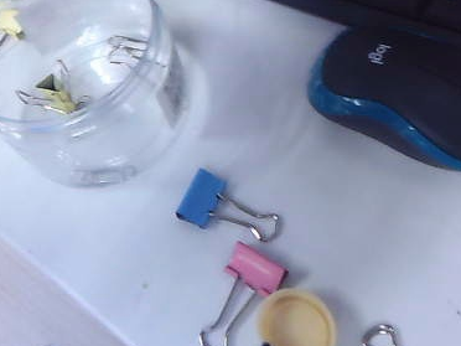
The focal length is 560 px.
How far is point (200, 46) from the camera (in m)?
0.33
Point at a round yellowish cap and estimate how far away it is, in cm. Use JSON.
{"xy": [296, 321], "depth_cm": 24.4}
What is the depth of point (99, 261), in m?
0.28
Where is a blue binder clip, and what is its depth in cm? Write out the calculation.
Location: (202, 197)
Edges: (187, 191), (273, 237)
Apparent span = sqrt((273 - 187)^2 + (237 - 191)^2) = 98 px
True span: about 4.6 cm
Depth = focal length * true span / apparent span = 560 * 4.6 / 98 = 26.3 cm
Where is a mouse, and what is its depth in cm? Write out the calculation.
Location: (423, 94)
Edges: (392, 147), (437, 41)
Apparent span = sqrt((437 - 392)^2 + (147 - 41)^2) = 115 px
True span: about 5.4 cm
Depth = focal length * true span / apparent span = 560 * 5.4 / 115 = 26.3 cm
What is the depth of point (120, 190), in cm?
29.3
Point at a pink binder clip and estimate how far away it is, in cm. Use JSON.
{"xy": [252, 270], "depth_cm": 25.4}
